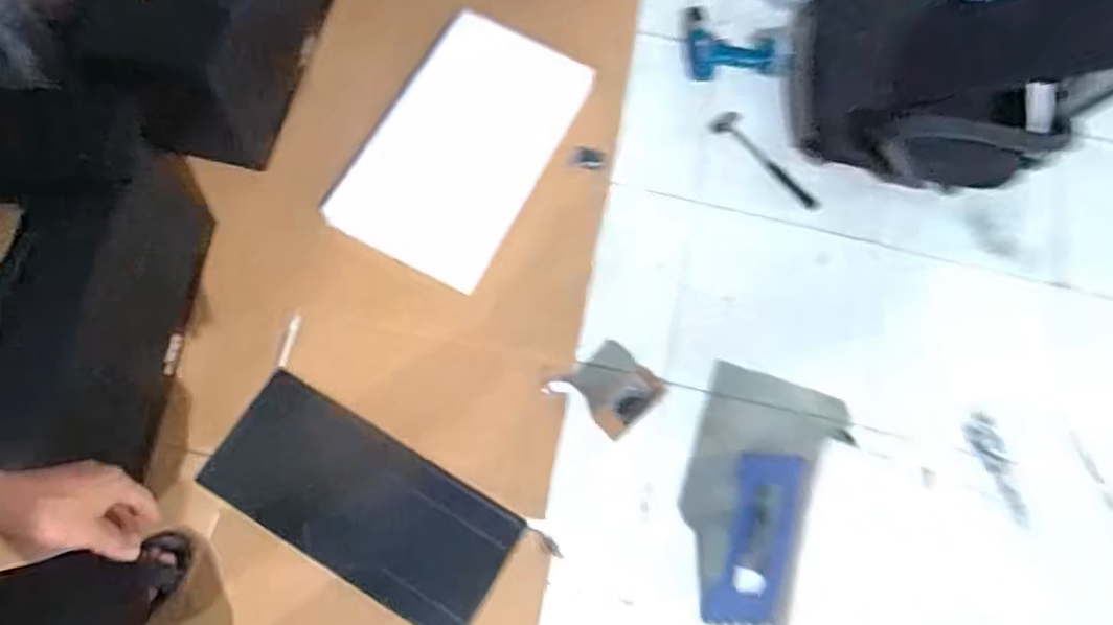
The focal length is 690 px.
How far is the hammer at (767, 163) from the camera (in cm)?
146.0
